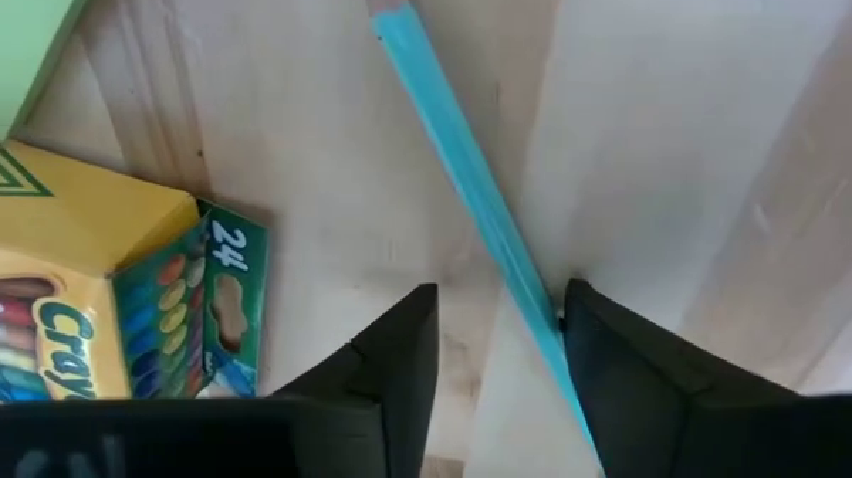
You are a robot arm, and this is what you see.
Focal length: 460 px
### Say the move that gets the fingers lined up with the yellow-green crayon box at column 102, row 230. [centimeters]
Left: 7.7 cm, up: 2.5 cm.

